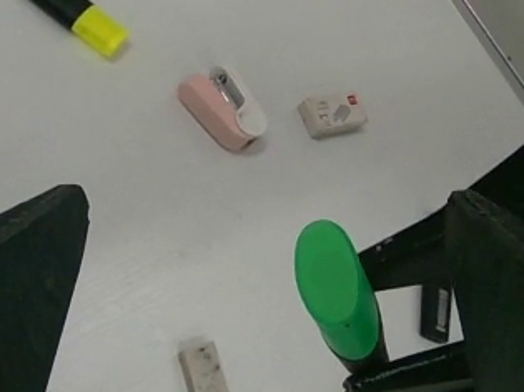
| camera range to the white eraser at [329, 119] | 52.3 cm |
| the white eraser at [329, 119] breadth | 3.3 cm |
